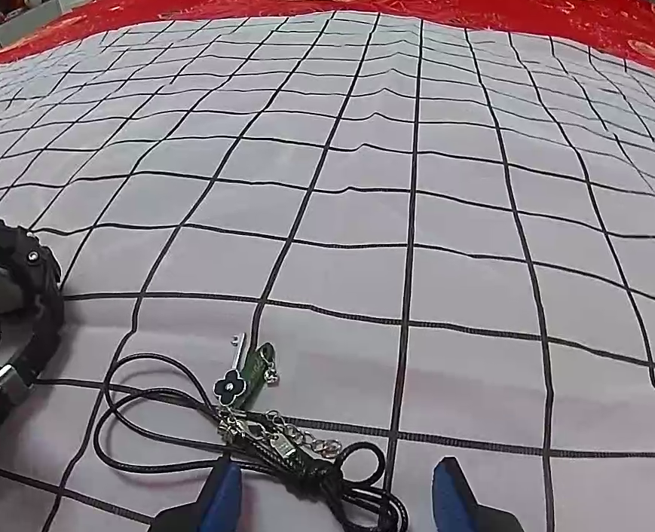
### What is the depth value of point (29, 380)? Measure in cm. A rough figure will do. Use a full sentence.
Point (29, 380) lies at roughly 14cm from the camera.

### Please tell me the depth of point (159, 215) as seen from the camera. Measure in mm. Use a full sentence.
Along the camera's viewing axis, point (159, 215) is 198mm out.

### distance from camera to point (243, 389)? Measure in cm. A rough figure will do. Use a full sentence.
Point (243, 389) appears at a camera distance of 13cm.

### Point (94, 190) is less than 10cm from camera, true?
no

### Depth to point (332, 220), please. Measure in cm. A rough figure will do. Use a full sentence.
The distance from the camera to point (332, 220) is 19cm.

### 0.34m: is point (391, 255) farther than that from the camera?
no

